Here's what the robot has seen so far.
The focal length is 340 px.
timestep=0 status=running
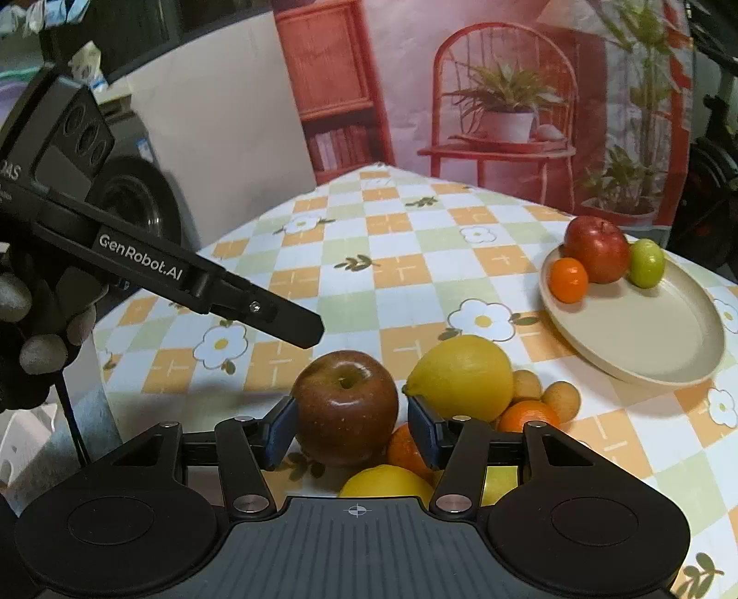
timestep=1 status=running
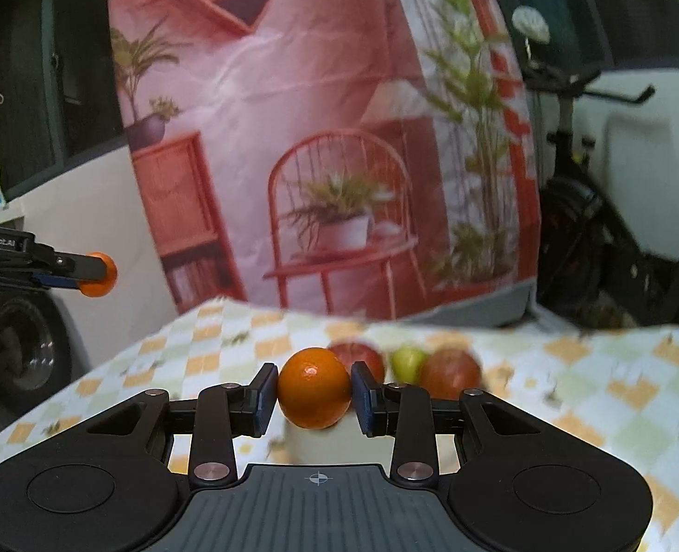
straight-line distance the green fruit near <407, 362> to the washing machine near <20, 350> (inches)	57.0
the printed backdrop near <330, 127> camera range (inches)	34.2
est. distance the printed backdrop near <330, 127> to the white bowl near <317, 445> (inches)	31.4
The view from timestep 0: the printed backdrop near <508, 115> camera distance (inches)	27.3
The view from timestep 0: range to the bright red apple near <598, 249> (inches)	9.3
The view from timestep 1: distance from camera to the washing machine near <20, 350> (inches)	35.5
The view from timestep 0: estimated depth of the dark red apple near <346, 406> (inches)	5.4
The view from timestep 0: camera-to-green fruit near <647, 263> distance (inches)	9.1
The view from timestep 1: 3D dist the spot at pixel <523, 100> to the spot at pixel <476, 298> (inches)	28.1
